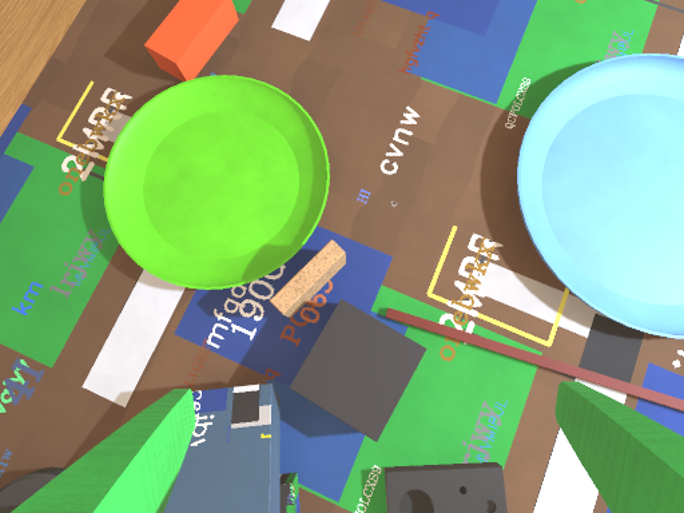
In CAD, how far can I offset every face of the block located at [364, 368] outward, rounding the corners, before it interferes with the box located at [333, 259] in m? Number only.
0.023
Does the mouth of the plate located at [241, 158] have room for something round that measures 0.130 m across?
Yes
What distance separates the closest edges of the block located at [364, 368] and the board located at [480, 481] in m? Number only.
0.028
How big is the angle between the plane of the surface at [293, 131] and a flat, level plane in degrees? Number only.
22
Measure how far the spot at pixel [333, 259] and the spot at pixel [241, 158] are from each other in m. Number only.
0.144
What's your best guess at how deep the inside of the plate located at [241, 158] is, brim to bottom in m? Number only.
0.014
